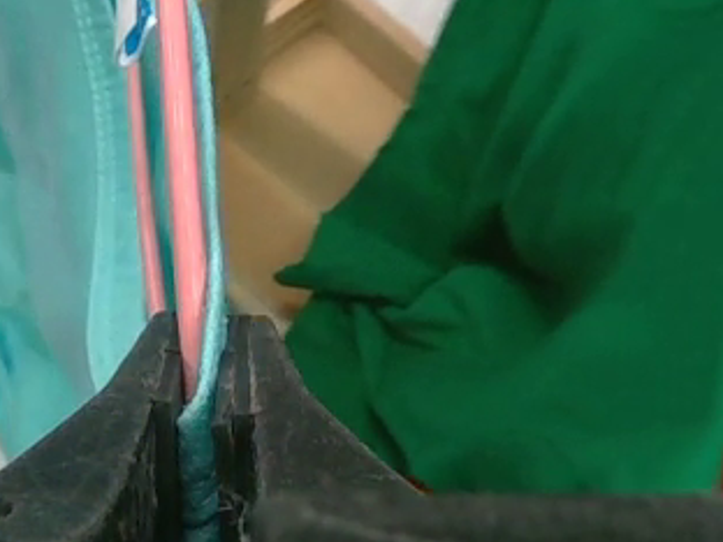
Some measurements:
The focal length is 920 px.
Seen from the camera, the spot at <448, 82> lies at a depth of 59.6 cm.
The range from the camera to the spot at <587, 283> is 39.0 cm.
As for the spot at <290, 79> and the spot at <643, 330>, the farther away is the spot at <290, 79>.
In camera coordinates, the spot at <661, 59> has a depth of 28.4 cm.
